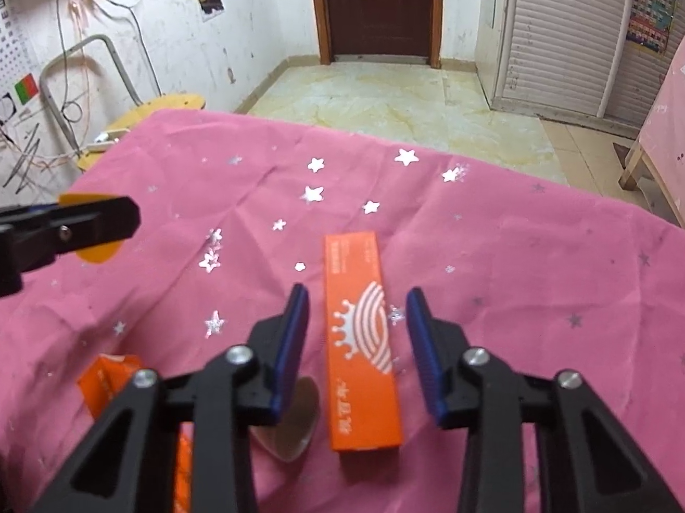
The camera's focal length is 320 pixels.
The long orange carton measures 22 mm across.
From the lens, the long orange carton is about 94 mm away.
